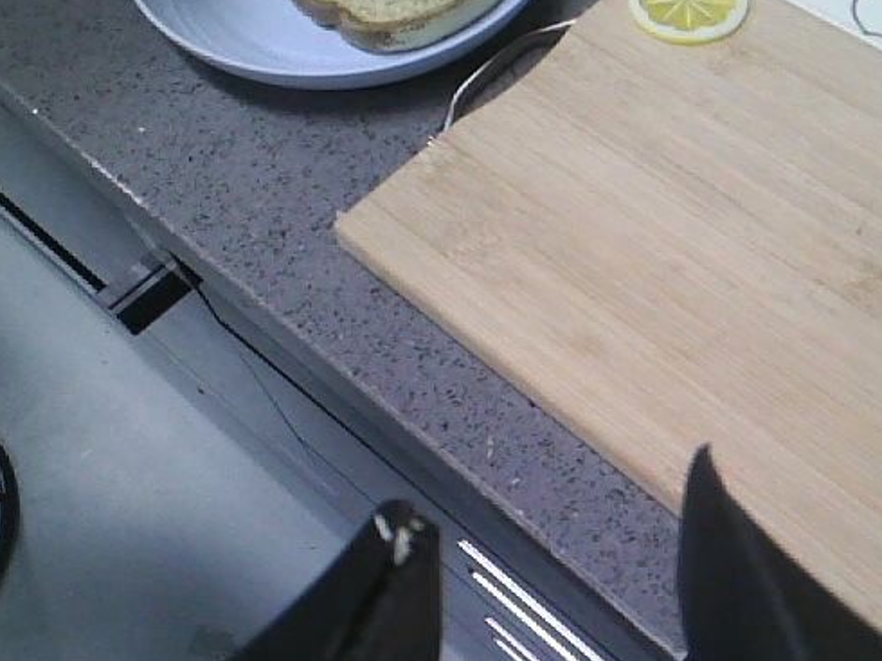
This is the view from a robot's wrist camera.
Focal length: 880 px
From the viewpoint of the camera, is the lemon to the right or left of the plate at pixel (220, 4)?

right

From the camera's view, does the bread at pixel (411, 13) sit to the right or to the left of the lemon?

left

